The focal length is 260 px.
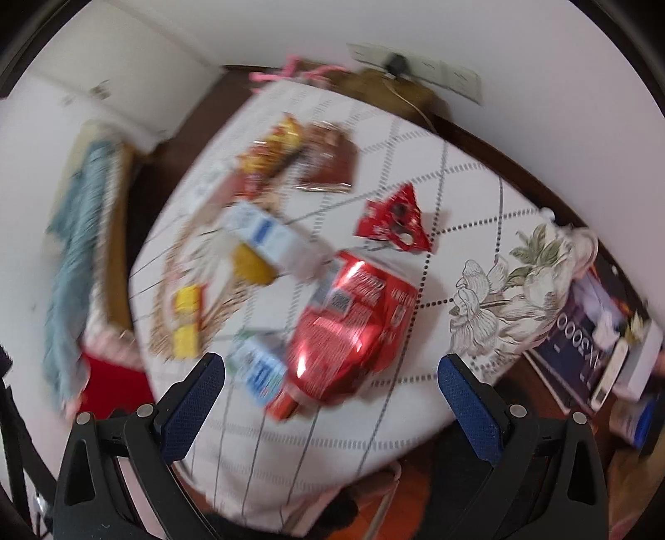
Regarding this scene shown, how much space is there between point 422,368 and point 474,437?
0.117 meters

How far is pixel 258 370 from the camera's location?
0.211m

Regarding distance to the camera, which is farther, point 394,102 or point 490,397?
point 394,102

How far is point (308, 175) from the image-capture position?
0.864ft

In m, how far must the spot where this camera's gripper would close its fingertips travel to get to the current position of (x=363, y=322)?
0.036

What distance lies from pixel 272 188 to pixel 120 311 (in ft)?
2.790

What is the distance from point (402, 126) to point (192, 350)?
373mm

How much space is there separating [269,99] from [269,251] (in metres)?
0.337

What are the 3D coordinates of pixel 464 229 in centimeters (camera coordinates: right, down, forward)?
(11.1, -4.4, 18.7)

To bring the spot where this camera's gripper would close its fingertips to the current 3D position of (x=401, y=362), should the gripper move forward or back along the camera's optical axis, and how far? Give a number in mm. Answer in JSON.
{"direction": "forward", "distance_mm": 61}

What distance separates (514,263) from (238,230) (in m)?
0.263

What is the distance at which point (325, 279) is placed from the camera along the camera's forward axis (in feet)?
0.567

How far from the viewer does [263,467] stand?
225 millimetres

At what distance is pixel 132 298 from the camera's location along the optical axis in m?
0.459

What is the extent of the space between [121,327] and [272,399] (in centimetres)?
80.9

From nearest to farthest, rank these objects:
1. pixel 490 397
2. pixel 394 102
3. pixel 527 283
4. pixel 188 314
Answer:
1. pixel 490 397
2. pixel 527 283
3. pixel 188 314
4. pixel 394 102

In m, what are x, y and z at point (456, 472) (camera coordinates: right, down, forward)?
(0.151, 0.227, 0.217)

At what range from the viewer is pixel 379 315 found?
0.157m

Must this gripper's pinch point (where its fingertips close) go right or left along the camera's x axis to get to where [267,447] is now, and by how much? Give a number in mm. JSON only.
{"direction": "left", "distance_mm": 68}

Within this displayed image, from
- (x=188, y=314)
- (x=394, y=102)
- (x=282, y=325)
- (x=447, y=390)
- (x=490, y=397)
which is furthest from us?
(x=394, y=102)

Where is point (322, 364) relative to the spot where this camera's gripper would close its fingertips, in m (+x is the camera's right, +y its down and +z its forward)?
(-0.006, 0.017, 0.033)

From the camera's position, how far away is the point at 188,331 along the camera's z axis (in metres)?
0.309

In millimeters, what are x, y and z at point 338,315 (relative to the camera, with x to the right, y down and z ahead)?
(5, 21, 162)

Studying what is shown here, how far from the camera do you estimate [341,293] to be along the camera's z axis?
0.533ft

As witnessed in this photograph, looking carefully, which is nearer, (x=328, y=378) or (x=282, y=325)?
(x=328, y=378)

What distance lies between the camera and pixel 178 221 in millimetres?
403
